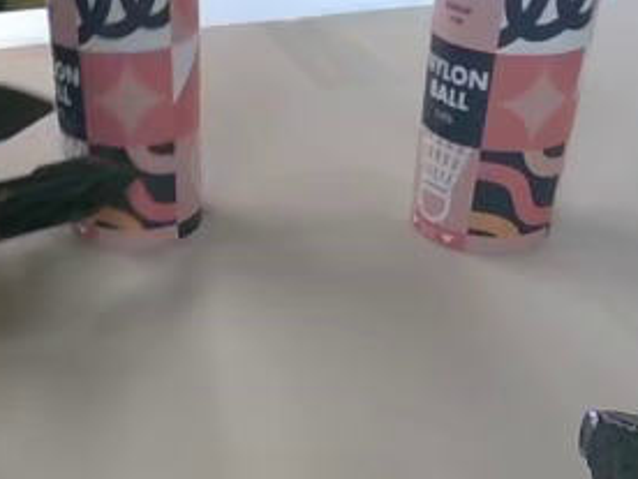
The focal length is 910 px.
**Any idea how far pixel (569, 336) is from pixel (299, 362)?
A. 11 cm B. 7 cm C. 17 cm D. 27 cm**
A.

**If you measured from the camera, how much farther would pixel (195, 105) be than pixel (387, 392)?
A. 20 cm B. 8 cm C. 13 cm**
B.

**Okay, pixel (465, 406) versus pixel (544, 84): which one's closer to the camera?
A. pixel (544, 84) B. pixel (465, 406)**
B.

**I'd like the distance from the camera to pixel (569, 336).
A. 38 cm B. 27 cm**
A.

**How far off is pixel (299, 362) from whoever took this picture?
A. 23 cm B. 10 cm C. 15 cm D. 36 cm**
D.

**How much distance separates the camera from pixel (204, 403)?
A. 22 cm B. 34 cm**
B.

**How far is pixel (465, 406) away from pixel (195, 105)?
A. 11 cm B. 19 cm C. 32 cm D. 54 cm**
B.

